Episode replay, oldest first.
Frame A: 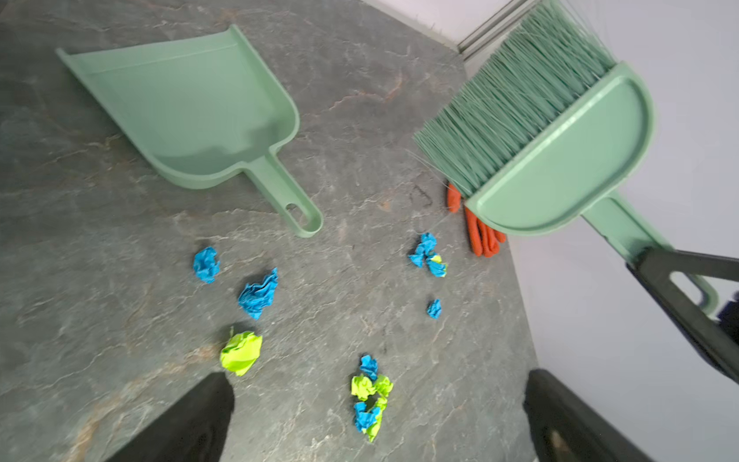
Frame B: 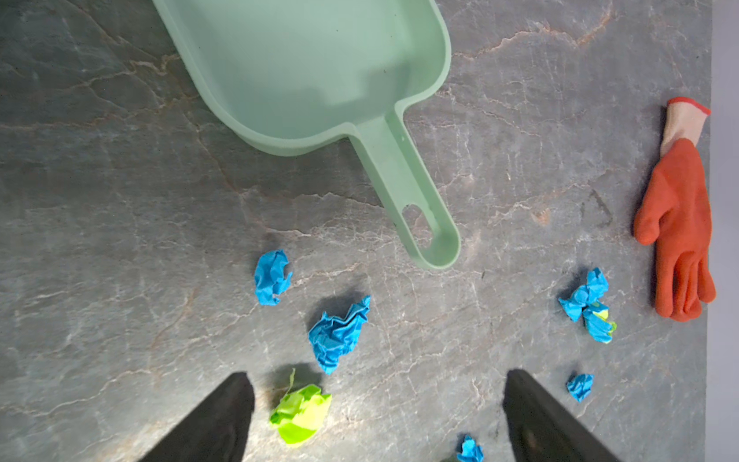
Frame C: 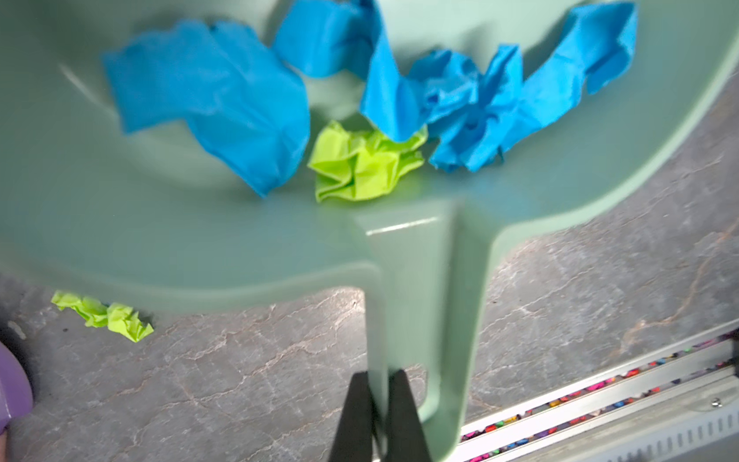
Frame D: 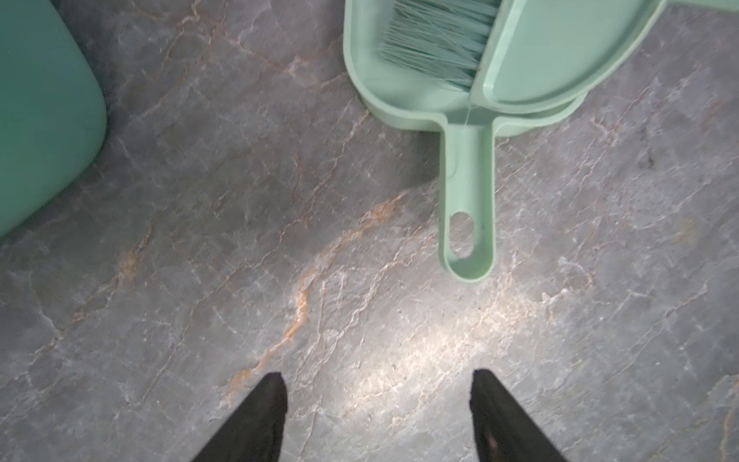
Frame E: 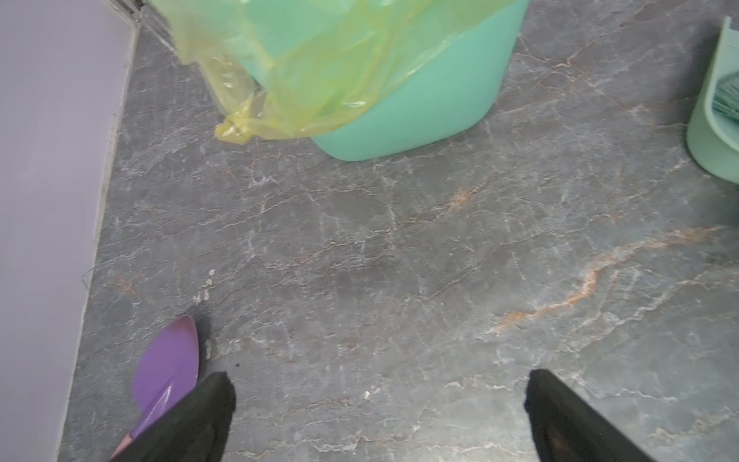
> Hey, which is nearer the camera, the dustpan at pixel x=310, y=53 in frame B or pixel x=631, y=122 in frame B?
The dustpan at pixel x=310, y=53 in frame B sits closer.
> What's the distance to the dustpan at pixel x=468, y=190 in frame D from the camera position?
Roughly 16.1 cm from the viewpoint.
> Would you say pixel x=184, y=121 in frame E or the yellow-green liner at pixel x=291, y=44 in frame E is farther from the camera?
Pixel x=184, y=121 in frame E sits farther back.
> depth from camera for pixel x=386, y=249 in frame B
It's 19.1 cm away.
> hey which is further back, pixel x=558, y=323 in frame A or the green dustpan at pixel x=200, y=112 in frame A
Pixel x=558, y=323 in frame A is the more distant one.
